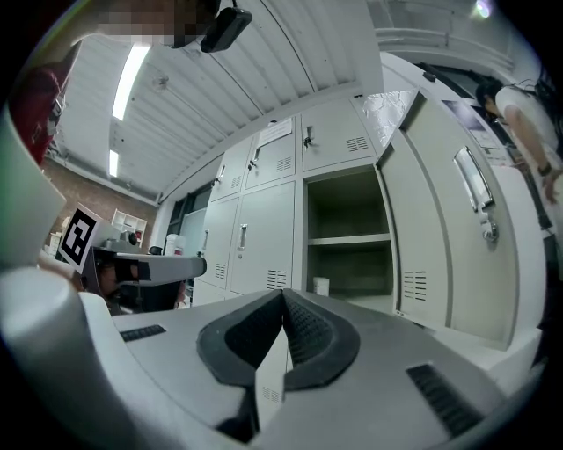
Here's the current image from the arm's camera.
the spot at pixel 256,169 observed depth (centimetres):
62
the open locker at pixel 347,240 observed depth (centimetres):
38
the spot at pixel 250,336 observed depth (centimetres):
6
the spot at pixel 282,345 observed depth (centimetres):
32
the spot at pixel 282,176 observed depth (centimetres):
52
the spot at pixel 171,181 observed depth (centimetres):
316
